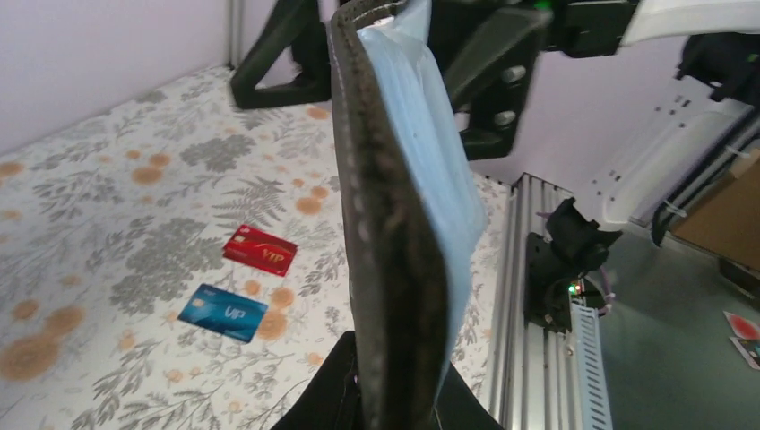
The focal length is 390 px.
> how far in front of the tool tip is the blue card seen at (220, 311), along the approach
It's 28.2 cm.
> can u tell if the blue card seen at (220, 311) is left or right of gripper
Looks like left.
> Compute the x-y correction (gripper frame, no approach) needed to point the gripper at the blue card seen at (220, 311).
Shift 19.2 cm left and 21.8 cm down.
